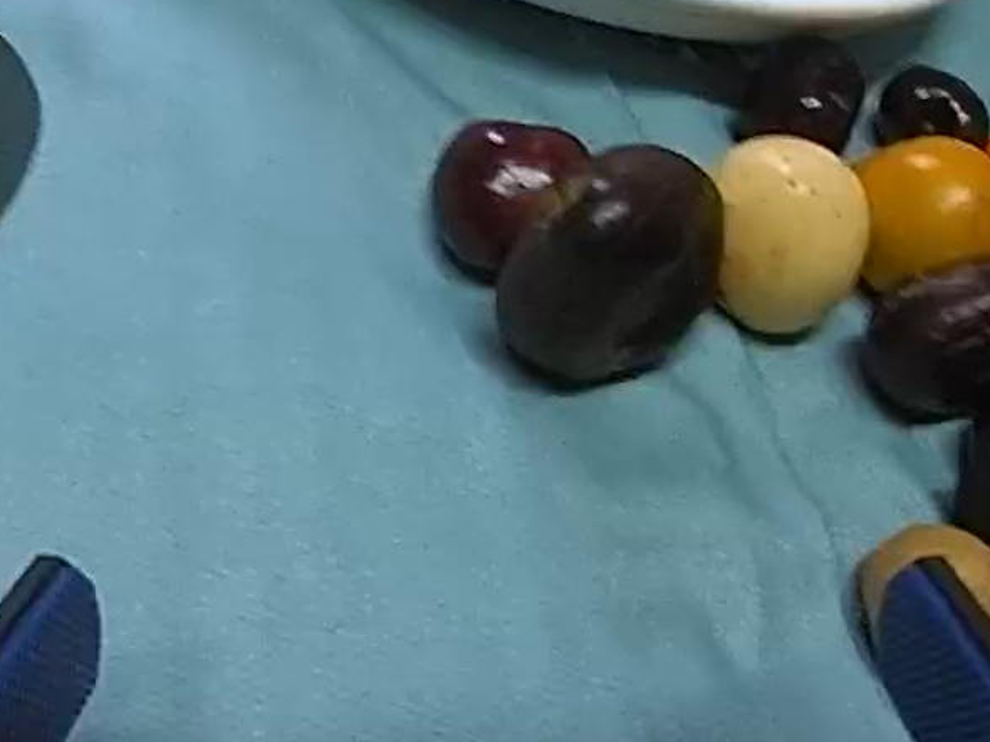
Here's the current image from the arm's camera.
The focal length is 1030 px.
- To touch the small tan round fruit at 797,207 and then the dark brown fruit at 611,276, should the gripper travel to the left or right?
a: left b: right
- a
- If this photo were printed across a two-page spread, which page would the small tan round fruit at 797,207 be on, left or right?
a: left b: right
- b
